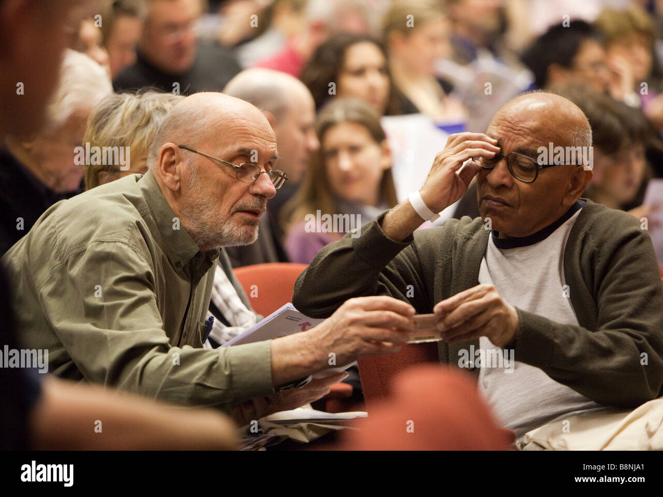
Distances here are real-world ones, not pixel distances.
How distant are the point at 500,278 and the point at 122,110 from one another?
1407 millimetres

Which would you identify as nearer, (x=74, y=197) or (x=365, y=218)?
(x=74, y=197)

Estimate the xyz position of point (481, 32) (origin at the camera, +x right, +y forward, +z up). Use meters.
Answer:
(1.47, 7.83, 2.11)

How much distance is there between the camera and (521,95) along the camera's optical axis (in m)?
2.42

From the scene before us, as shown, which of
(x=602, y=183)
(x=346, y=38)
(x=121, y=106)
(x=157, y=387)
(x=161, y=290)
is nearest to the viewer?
(x=157, y=387)

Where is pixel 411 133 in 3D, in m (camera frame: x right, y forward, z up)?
(0.52, 5.16, 0.74)

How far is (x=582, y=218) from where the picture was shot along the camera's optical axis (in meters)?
2.39

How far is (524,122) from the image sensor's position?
92.0 inches

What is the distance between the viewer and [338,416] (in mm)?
2410

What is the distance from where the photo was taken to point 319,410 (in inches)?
110

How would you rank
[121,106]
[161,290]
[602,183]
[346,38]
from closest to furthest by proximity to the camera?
[161,290]
[121,106]
[602,183]
[346,38]

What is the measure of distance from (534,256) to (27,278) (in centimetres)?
143

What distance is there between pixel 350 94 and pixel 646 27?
3.01 metres

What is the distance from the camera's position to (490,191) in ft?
7.81

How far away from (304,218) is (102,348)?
8.31 ft

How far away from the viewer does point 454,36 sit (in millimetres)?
7389

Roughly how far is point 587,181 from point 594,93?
1.71 metres

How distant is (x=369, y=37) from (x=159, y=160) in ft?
12.2

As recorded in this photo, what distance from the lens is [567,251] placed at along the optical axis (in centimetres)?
235

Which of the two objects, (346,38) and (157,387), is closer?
(157,387)

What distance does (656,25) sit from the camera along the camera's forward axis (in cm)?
745

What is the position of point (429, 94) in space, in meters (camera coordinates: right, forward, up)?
(0.77, 6.26, 1.20)

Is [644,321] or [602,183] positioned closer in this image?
[644,321]
